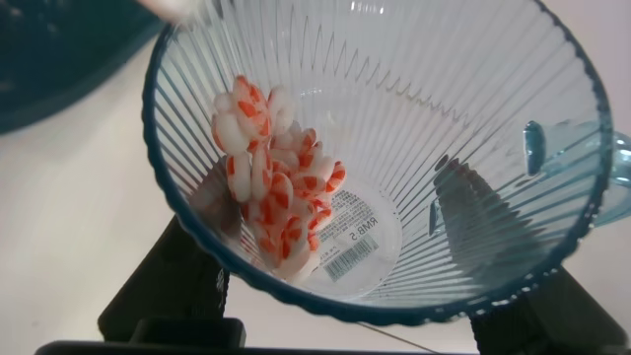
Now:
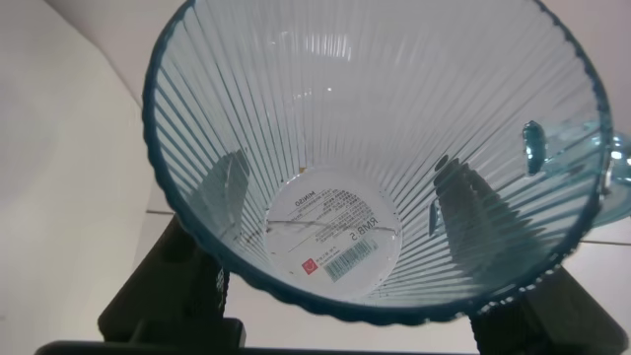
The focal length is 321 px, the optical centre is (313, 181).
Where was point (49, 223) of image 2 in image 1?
[102, 239]
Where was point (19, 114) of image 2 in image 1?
[134, 143]
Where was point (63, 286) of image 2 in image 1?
[79, 302]
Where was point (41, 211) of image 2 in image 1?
[104, 227]
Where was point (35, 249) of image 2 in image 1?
[82, 262]
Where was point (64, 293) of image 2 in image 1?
[75, 310]
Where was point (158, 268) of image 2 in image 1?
on the gripper
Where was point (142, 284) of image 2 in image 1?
on the gripper
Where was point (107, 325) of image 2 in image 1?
on the gripper
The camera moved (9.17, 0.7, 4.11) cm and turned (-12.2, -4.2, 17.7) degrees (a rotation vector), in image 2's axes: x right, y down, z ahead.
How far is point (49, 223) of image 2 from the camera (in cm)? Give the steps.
In image 1: (102, 239)
Lens distortion: small
With the camera's turn undone = (102, 239) rotated by (12.2, 4.2, -17.7) degrees = (155, 223)
Shift in x = 155 - 49 = 106 px
Pixels from centre = 155 - 313 = -158 px
Depth = (focal length × move right - pixels from centre × move ahead) / shift = (321 × 9.17 - (-158) × 4.11) / 106 = (2943.57 - (-649.38)) / 106 = 3592.95 / 106 = 33.9 cm
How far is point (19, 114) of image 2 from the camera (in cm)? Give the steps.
In image 1: (134, 143)
Lens distortion: small
With the camera's turn undone = (134, 143) rotated by (12.2, 4.2, -17.7) degrees = (145, 128)
Shift in x = 145 - 19 = 126 px
Pixels from centre = 145 - 313 = -168 px
Depth = (focal length × move right - pixels from centre × move ahead) / shift = (321 × 9.17 - (-168) × 4.11) / 126 = (2943.57 - (-690.48)) / 126 = 3634.05 / 126 = 28.8 cm
